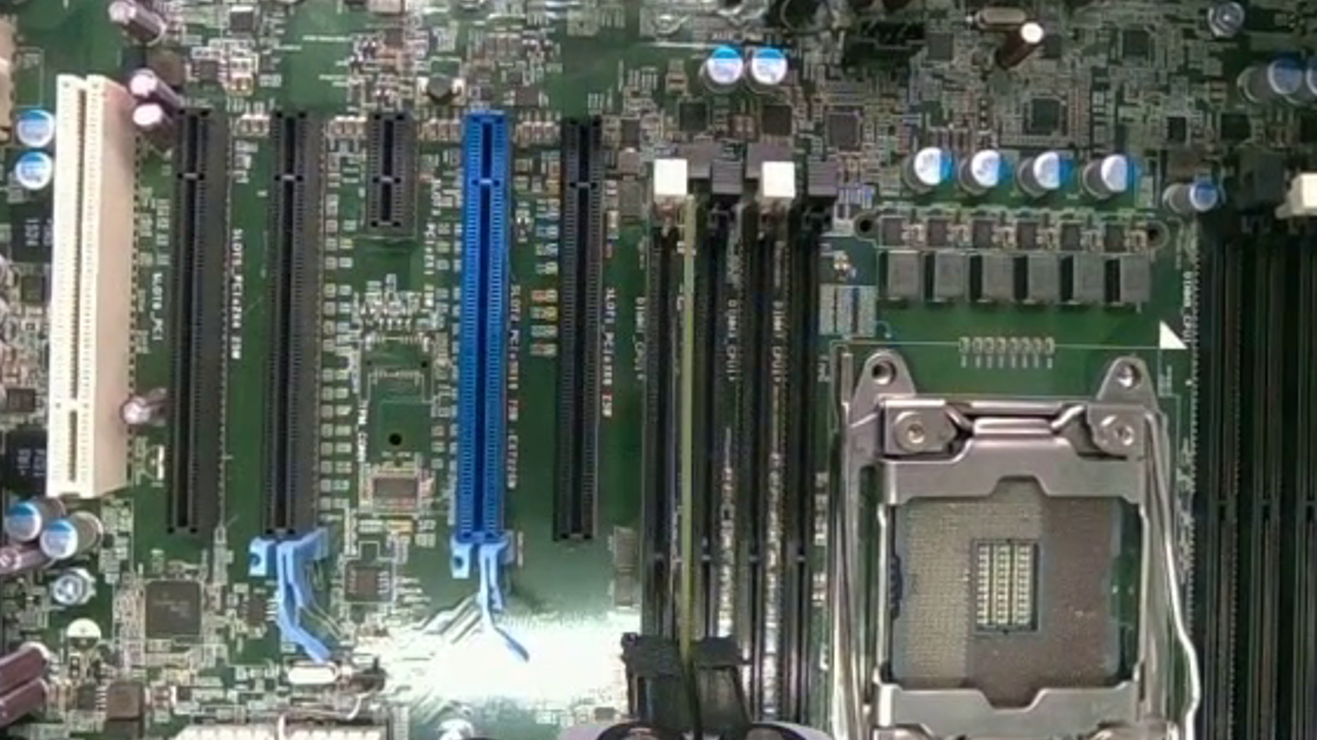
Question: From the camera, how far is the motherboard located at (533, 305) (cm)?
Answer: Looks like 20.5 centimeters.

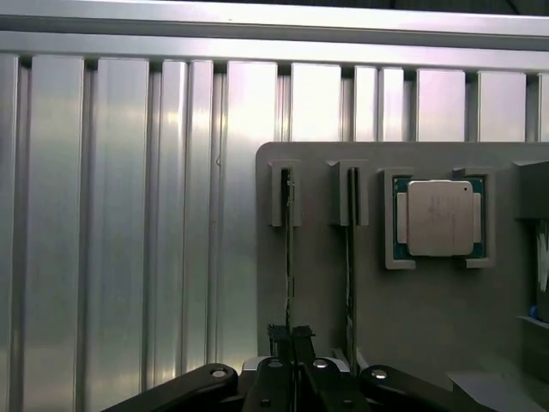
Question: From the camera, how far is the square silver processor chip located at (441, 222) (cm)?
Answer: Looks like 19.0 centimeters.

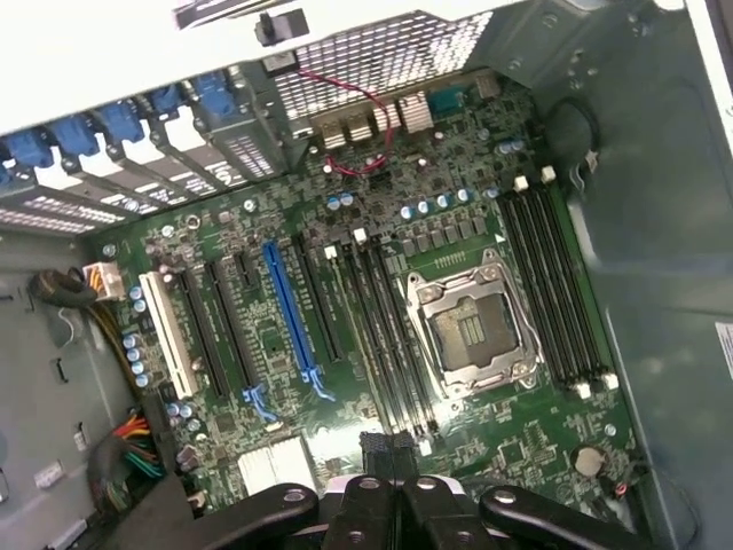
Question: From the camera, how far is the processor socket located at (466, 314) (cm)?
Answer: Looks like 31.8 centimeters.

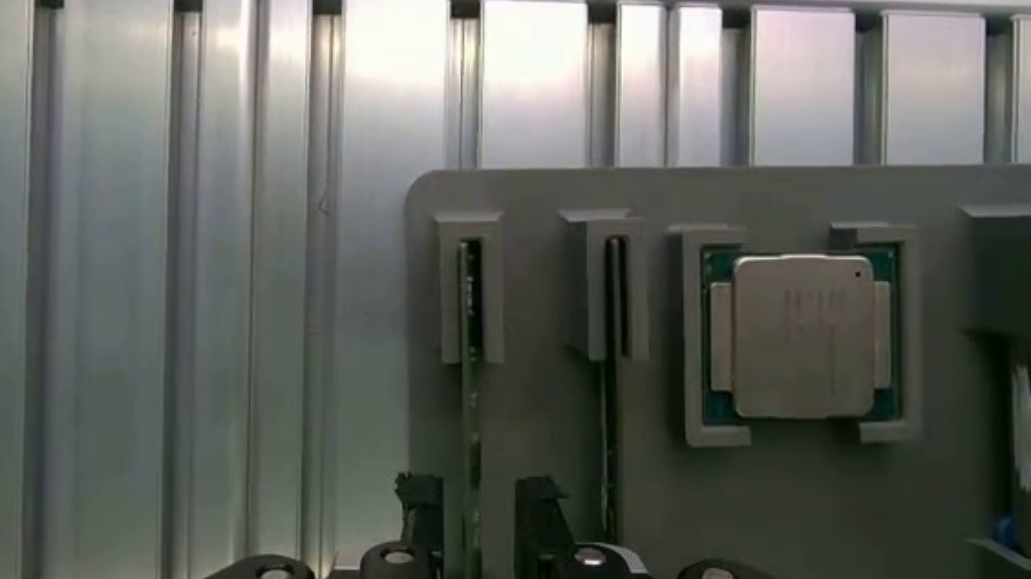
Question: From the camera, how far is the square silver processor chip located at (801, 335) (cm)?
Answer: Looks like 18.8 centimeters.

